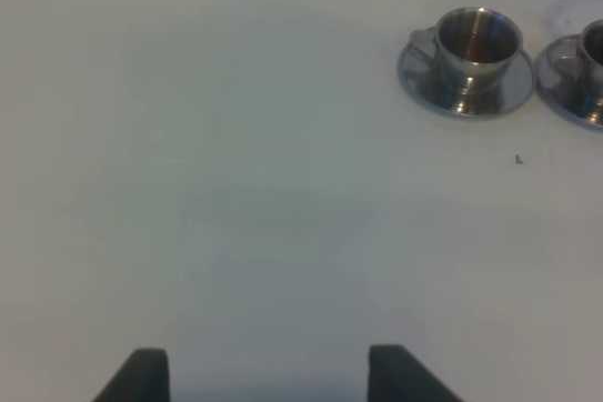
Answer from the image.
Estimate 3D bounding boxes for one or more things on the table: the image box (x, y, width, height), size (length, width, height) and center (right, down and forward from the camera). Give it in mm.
- metal saucer: [398, 28, 137, 91]; [74, 46, 15]; [91, -69, 393] mm

